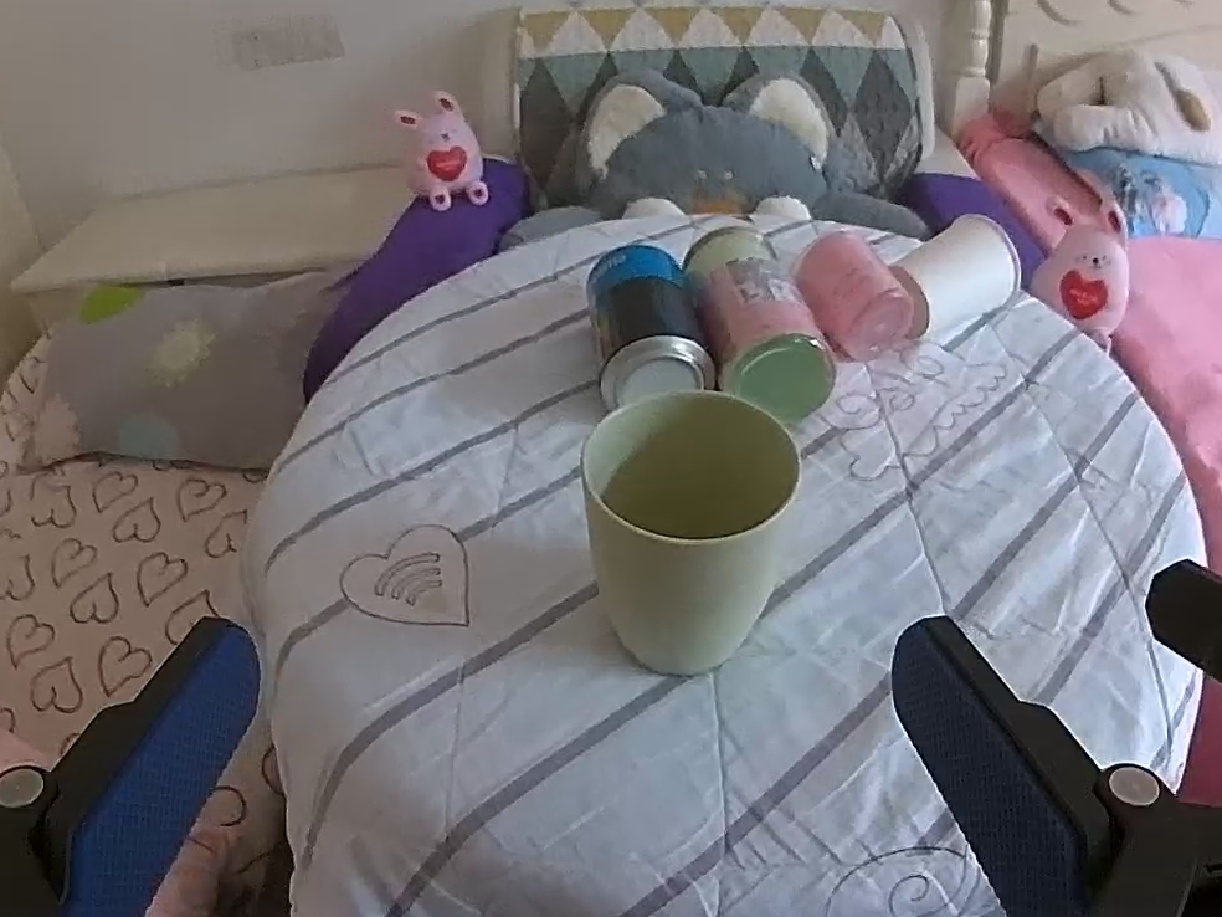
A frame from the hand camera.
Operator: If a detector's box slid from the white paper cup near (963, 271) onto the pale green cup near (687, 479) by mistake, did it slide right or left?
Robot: Left
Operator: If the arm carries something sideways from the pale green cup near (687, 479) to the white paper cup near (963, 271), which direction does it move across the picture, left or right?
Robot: Right
